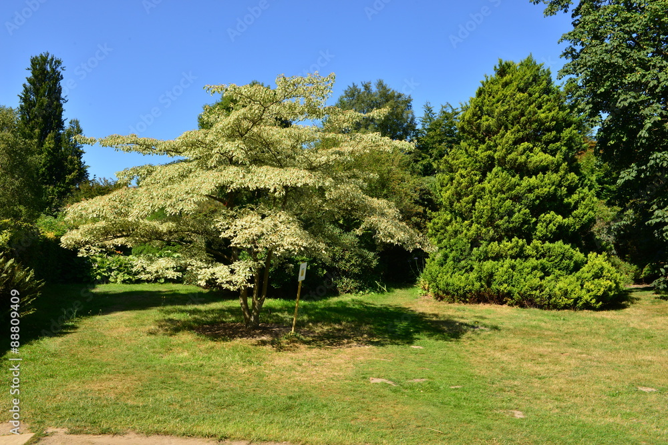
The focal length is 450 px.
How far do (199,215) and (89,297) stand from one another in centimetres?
647

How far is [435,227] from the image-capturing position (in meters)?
17.8

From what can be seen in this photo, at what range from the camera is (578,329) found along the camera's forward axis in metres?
12.5

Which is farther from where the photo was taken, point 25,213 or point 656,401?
point 25,213

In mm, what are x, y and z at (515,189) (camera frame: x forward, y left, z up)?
(16266, -6501, 1197)

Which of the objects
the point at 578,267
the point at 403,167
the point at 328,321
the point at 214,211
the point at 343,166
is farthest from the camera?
the point at 403,167

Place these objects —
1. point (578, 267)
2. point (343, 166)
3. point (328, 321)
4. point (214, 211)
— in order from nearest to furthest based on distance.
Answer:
point (214, 211)
point (328, 321)
point (578, 267)
point (343, 166)

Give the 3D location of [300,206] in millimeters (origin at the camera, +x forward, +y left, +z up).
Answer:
(10781, 801, 381)

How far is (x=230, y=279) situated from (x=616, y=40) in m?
14.3

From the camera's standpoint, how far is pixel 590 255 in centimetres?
1555

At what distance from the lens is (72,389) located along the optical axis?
21.5 feet

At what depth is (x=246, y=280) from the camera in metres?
9.23

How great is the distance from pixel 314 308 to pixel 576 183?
1028cm

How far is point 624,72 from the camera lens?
14.9 metres

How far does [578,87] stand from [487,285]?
780 centimetres

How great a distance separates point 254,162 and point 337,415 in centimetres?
633

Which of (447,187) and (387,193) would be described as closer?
(447,187)

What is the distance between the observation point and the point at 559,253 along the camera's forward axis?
1552 cm

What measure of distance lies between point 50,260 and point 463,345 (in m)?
14.0

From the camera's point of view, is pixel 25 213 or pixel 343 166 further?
pixel 343 166

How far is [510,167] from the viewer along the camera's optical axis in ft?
55.1

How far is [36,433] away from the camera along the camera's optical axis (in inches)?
197

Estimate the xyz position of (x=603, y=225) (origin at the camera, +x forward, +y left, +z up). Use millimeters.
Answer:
(20812, -12363, -123)
